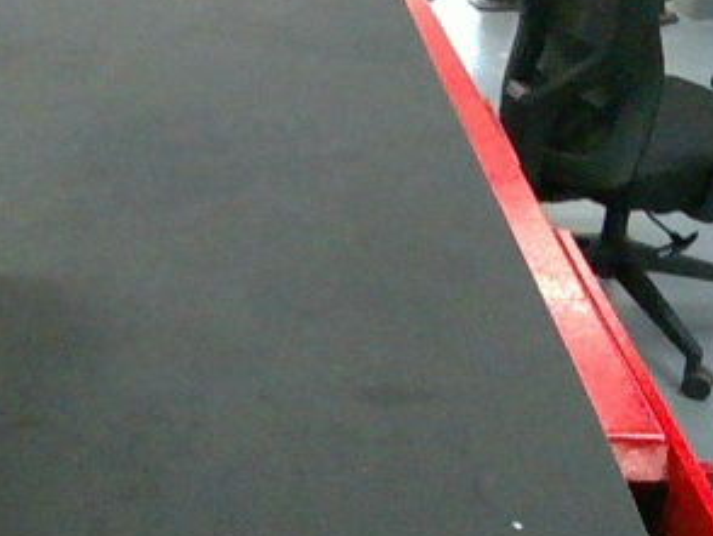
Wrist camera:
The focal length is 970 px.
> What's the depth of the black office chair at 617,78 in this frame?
Estimated at 69.0 inches.
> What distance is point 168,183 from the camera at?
The depth is 28.4 inches.
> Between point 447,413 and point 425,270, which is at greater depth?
The more distant is point 425,270.
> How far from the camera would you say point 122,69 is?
That's 37.7 inches.
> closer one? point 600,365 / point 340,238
The nearer one is point 600,365.
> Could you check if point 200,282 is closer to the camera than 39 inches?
Yes
